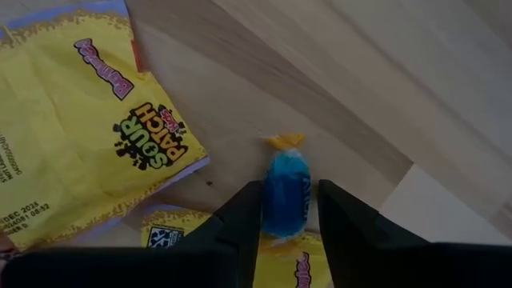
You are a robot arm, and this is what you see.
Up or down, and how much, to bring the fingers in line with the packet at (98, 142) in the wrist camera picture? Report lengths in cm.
2.6 cm up.
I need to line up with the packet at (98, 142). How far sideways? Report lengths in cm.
6.5 cm left.
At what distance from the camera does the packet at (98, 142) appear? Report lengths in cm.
Approx. 8.8 cm.
